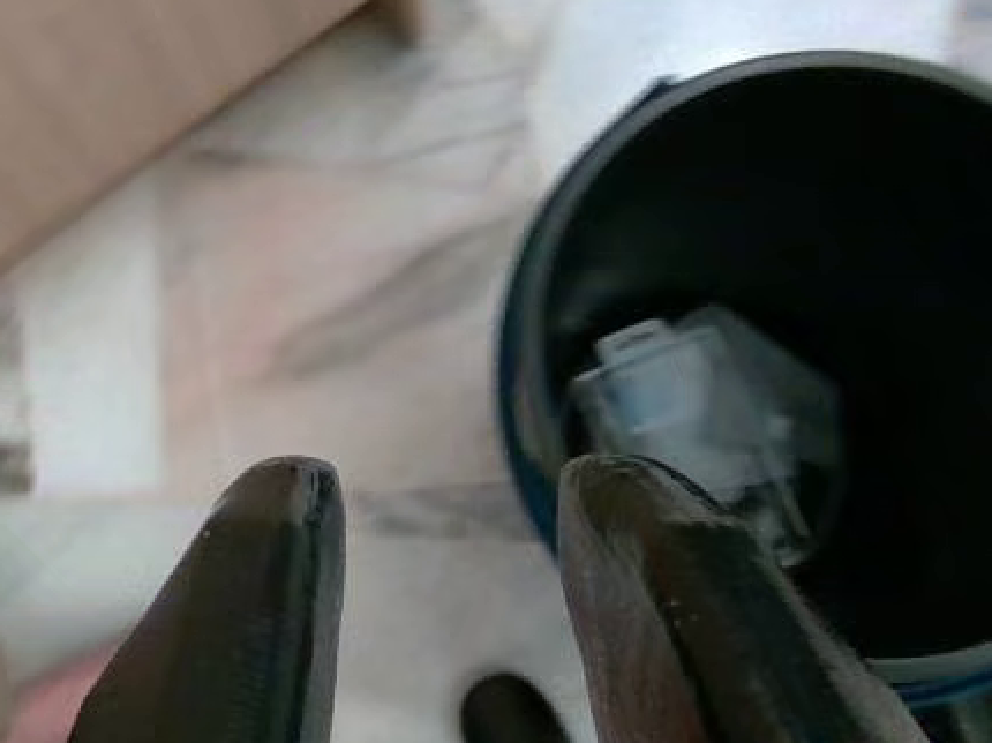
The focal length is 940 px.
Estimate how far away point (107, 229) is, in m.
0.78
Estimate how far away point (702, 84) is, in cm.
43.2
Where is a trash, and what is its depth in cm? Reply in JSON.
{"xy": [704, 411], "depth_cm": 66.8}
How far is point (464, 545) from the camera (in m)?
0.69
